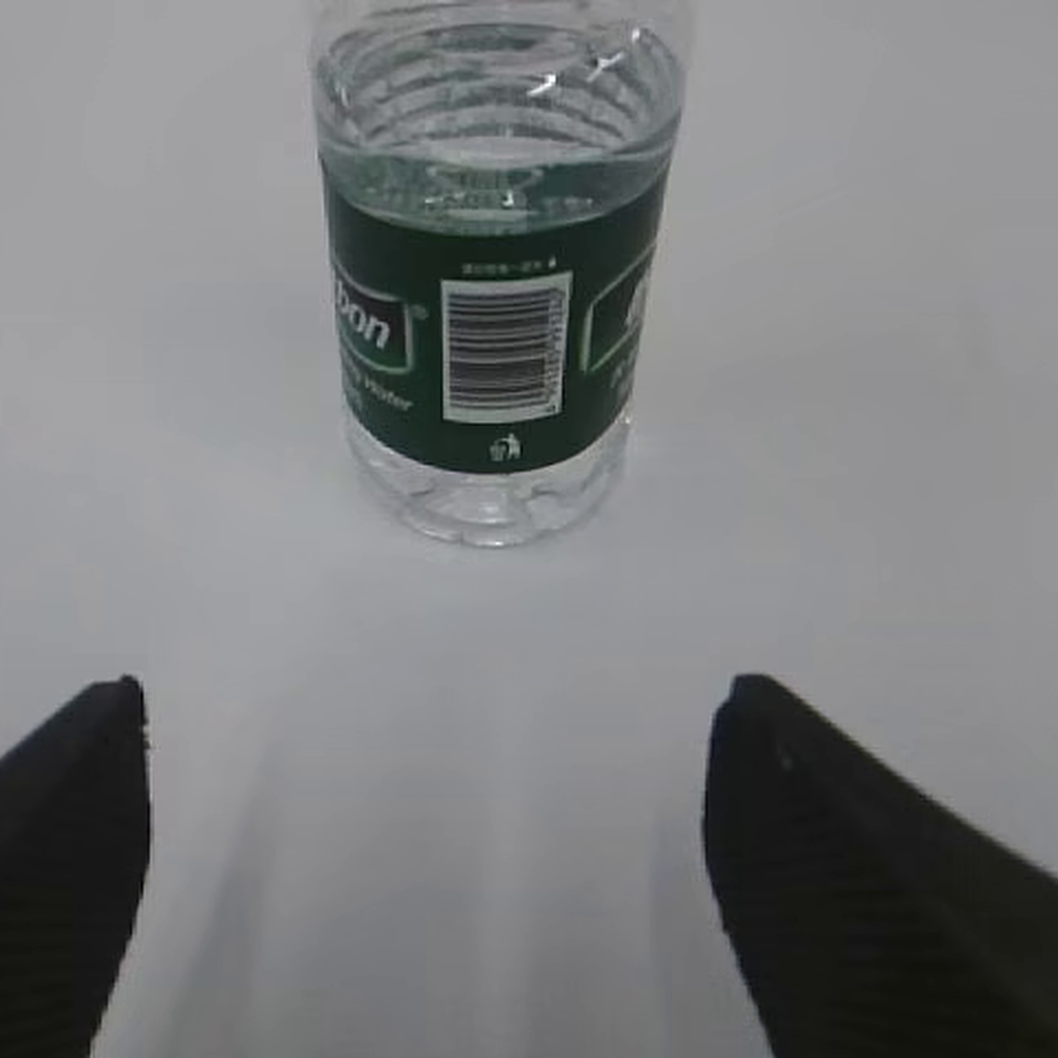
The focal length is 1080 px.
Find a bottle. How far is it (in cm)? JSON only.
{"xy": [492, 265], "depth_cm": 17.0}
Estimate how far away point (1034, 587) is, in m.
0.213
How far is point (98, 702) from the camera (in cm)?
10.9
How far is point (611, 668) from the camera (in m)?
0.202
